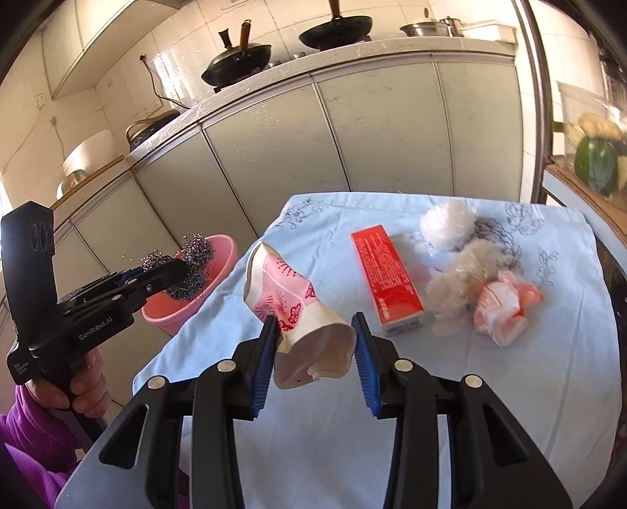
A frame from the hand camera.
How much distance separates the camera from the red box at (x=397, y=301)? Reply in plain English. The estimated depth of the red box at (x=397, y=301) from the camera is 20.8 centimeters.
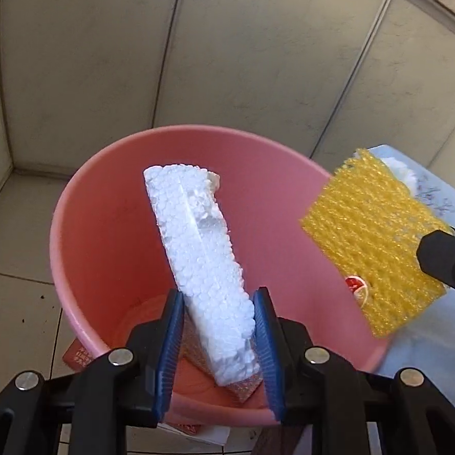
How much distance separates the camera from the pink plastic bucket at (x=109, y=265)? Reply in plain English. The estimated depth of the pink plastic bucket at (x=109, y=265) from the camera is 24.7 centimeters.
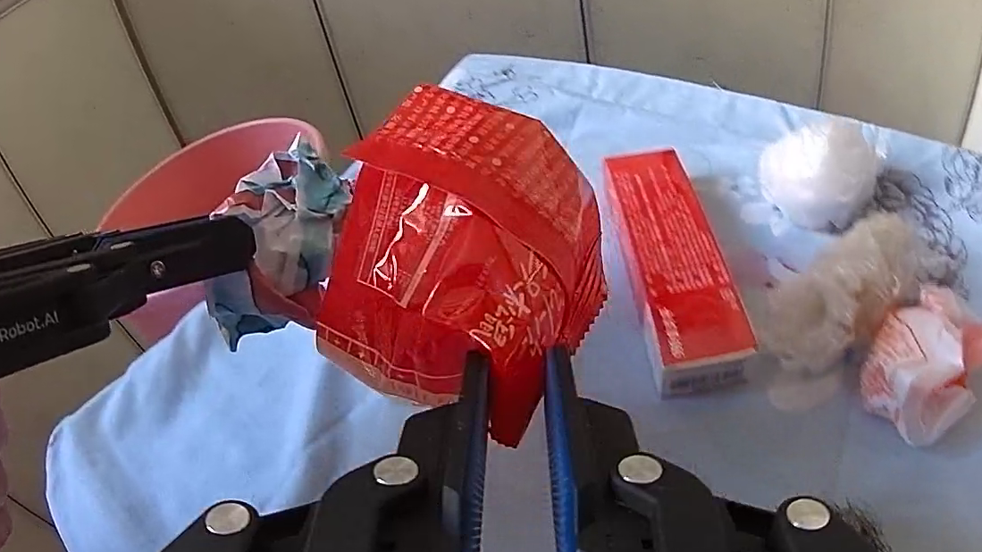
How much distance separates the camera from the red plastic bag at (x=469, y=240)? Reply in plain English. The estimated depth of the red plastic bag at (x=469, y=240) from the camera is 13.4 centimeters.
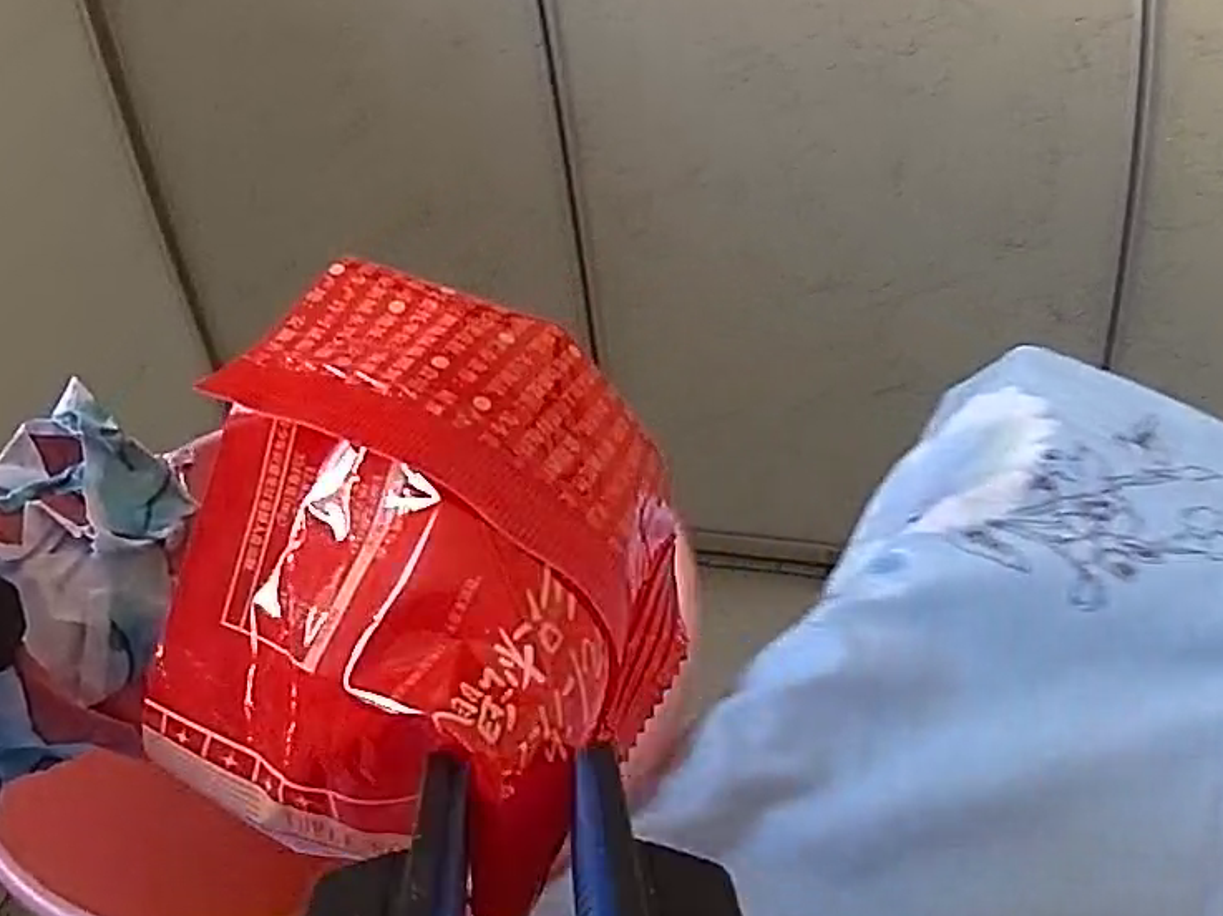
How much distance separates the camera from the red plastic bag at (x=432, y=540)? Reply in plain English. The estimated depth of the red plastic bag at (x=432, y=540) from the camera is 13.4 centimeters.
